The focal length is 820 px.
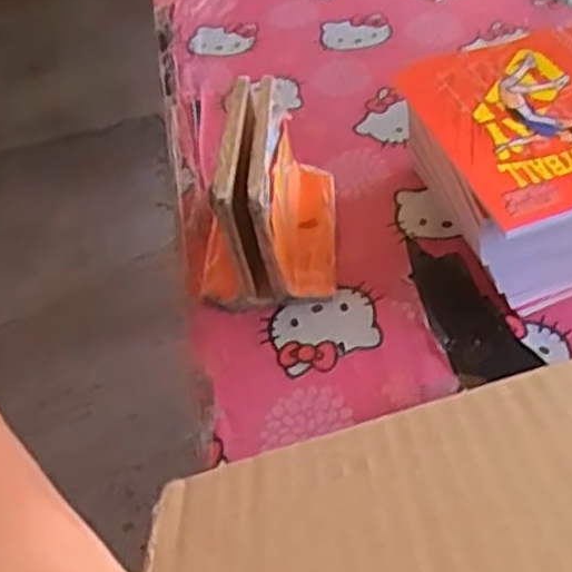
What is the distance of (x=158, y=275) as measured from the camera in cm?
210.1

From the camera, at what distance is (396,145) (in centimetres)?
74.7

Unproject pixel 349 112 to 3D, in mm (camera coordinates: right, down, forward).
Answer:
(63, -172, 796)

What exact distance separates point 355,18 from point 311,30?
5.4 cm

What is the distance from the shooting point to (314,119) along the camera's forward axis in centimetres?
80.3

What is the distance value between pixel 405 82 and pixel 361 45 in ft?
0.90

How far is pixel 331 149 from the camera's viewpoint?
75.9cm

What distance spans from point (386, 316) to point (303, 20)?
19.18 inches

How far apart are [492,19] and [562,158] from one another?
0.42m

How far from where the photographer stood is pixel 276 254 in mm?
590

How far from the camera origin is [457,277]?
2.070ft

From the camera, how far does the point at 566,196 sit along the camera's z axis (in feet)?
1.61

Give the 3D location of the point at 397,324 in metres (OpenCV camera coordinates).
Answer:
(0.083, 0.027, 0.599)

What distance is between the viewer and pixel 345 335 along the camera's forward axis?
604 mm

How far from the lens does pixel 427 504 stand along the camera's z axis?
0.23 m

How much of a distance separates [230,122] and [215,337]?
16.1 cm

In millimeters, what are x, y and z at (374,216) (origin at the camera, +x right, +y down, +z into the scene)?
(75, -60, 685)
